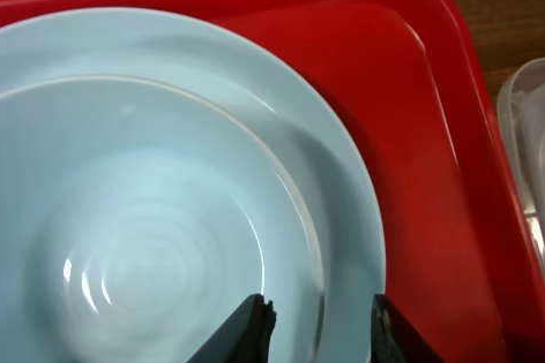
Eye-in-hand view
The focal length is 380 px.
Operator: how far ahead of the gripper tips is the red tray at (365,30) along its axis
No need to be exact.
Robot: Around 12 cm to go.
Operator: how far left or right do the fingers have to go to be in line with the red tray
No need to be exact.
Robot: For the red tray: 2 cm to the right.
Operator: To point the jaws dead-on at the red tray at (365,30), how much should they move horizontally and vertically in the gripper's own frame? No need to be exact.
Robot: Aligning the claw with the red tray at (365,30) in the gripper's own frame takes 2 cm to the right and 6 cm up.
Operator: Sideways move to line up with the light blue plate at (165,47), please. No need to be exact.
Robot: 6 cm to the left to line up with the light blue plate at (165,47).
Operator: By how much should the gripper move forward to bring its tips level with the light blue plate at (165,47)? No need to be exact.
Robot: 9 cm forward.
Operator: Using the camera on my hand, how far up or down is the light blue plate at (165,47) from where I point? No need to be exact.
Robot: That's 5 cm up, gripper frame.
